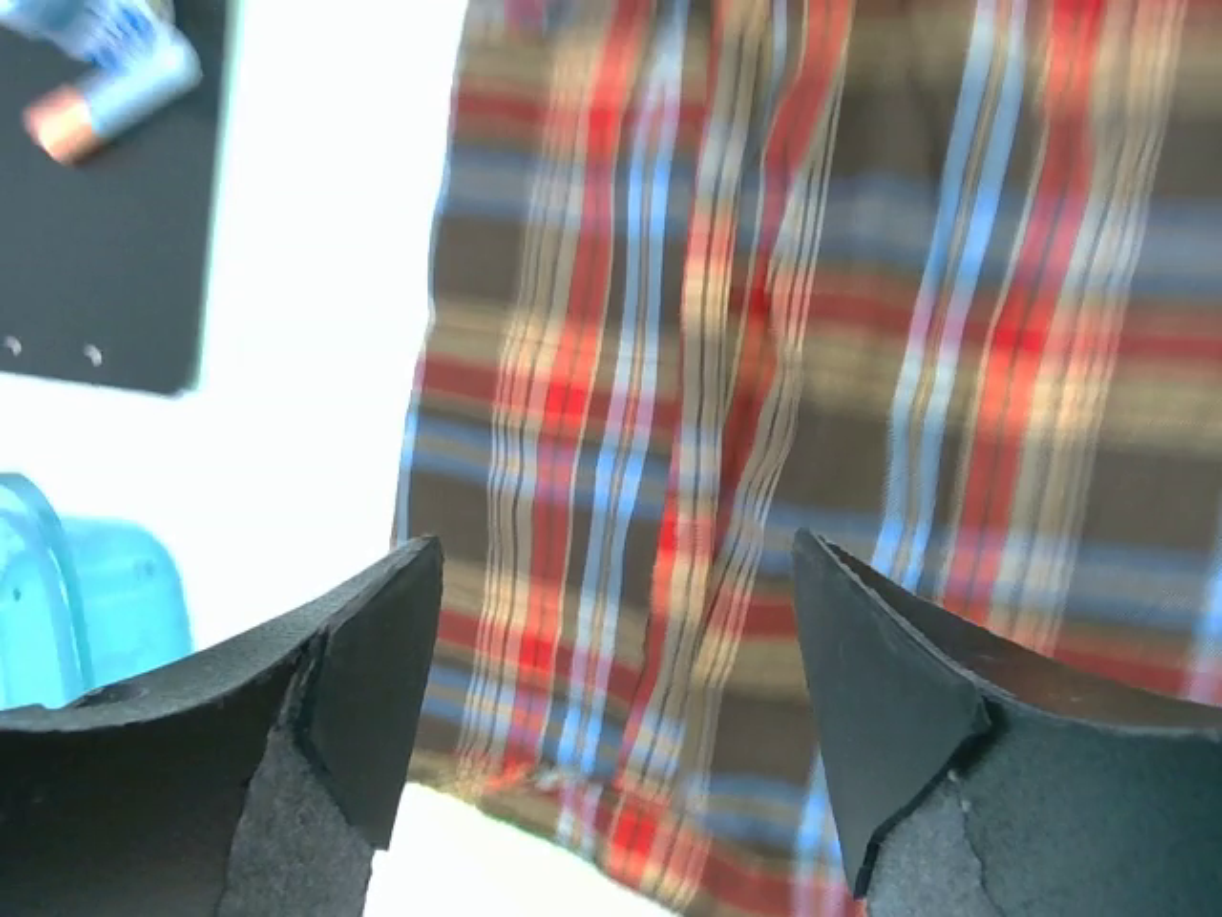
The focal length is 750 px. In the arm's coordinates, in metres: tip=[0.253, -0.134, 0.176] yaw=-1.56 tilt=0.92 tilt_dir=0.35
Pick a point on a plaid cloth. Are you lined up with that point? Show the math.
Plaid cloth: at (860, 272)
Going straight down, the gripper lands at: (773, 498)
Error right in the image ~ 0.031 m
Error up in the image ~ 0.085 m
Image right, in the arm's axes = (cos(yaw), sin(yaw)) = (cos(-1.56), sin(-1.56)) = (0.011, -1.000)
Image up, in the arm's axes = (-sin(yaw), cos(yaw)) = (1.000, 0.011)
Move = error right * image right + error up * image up = 0.031 * (0.011, -1.000) + 0.085 * (1.000, 0.011) = (0.085, -0.030) m
Goal = tip + move = (0.253, -0.134) + (0.085, -0.030) = (0.338, -0.164) m
Distance to move = sqrt(0.085**2 + (-0.030)**2) = 0.090 m
Lined up (within 0.02 m)? 0.090 >= 0.02, so no
